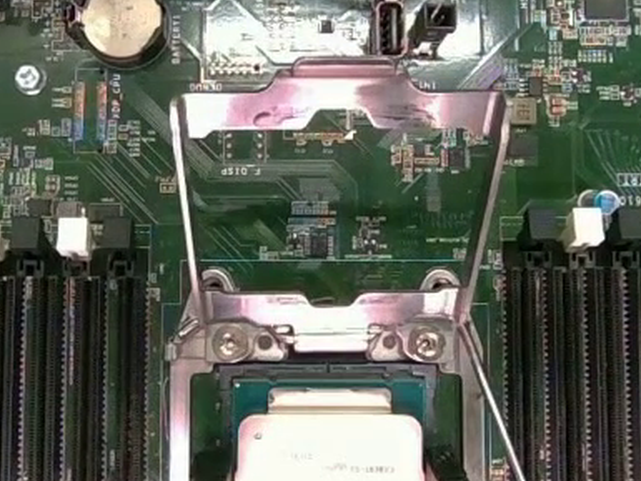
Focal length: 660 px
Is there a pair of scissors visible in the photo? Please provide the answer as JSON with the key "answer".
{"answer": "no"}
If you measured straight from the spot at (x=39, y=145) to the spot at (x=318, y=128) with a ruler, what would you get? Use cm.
7.0
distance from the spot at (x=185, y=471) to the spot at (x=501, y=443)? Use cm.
7.6
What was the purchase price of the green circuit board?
The purchase price of the circuit board cannot be determined from the photo.
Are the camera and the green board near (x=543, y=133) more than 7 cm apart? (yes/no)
Yes
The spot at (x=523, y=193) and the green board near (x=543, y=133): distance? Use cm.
1.6
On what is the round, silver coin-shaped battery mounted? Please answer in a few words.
On the green circuit board.
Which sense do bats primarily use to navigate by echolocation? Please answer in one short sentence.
Bats primarily use their hearing to navigate by echolocation.
